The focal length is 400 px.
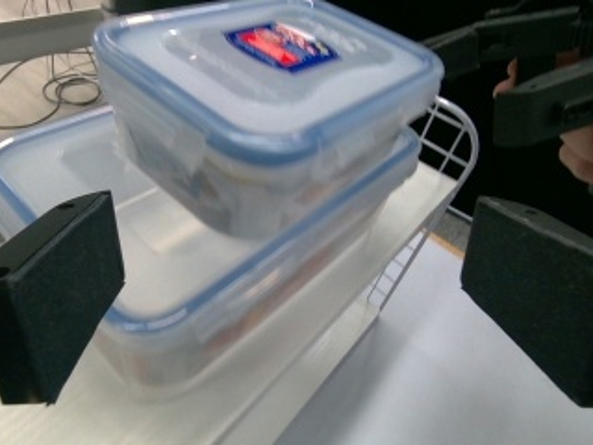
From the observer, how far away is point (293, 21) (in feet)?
0.58

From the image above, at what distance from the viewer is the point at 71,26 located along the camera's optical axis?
1464mm

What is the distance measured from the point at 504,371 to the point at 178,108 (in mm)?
473

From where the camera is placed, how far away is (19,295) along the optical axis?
61mm

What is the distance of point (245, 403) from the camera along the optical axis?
173mm

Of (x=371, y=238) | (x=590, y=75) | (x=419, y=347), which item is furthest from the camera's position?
(x=419, y=347)

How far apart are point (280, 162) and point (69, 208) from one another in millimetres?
55

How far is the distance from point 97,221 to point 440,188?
0.28 metres

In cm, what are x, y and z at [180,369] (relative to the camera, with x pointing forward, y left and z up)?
(15.6, 4.6, -5.8)

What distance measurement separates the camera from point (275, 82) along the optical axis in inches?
5.34

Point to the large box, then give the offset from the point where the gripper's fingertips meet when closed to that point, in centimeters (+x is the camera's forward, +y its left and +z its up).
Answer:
[189,251], offset (2.8, 3.9, -0.8)

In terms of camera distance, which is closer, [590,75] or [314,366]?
[590,75]

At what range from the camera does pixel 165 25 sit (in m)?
0.15

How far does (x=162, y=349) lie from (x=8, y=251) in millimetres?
67

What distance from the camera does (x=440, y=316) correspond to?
492mm

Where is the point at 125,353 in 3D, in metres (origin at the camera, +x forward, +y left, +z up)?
(0.125, 0.055, -0.042)

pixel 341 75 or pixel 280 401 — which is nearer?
pixel 341 75

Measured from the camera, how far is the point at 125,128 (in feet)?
0.46
